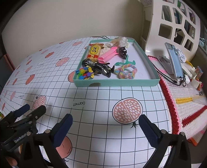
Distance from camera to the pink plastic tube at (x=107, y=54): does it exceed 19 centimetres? yes
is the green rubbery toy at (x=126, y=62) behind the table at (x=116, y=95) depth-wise yes
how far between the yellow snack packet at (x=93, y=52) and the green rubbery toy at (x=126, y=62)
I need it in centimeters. 11.6 centimetres
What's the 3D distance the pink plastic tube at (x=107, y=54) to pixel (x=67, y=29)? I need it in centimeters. 56.6 centimetres
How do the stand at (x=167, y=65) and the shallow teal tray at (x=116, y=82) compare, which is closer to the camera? the shallow teal tray
